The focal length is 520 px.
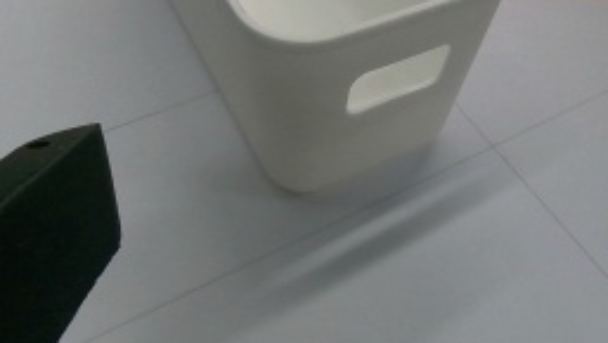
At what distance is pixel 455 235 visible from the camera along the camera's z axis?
0.213m

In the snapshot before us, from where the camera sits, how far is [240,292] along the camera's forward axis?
0.200 m

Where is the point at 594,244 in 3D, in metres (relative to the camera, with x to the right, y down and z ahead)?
(0.124, 0.031, 0.210)

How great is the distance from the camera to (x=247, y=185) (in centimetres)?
22.8

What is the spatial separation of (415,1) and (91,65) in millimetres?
165

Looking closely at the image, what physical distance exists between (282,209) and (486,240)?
8.7cm

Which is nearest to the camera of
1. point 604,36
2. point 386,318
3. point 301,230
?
point 386,318

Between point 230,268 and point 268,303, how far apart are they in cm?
2.1

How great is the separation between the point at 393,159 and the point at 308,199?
0.146ft

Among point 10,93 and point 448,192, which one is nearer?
point 448,192

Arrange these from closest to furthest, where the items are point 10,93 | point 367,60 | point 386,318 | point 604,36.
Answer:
point 367,60, point 386,318, point 10,93, point 604,36

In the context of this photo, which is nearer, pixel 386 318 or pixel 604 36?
pixel 386 318

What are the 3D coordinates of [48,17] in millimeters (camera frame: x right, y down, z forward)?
(-139, -84, 290)

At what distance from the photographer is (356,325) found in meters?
0.192

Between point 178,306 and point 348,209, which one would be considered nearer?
point 178,306

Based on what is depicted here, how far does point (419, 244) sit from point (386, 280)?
22 mm

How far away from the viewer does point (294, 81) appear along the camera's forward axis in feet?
0.514

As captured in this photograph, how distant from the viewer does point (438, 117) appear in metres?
0.215

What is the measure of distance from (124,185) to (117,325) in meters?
0.062

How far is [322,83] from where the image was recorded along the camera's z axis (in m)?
0.158

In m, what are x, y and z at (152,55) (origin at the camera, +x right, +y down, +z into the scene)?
(-0.078, -0.060, 0.274)

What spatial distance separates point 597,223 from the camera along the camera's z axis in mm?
215

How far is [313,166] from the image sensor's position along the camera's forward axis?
20.1cm
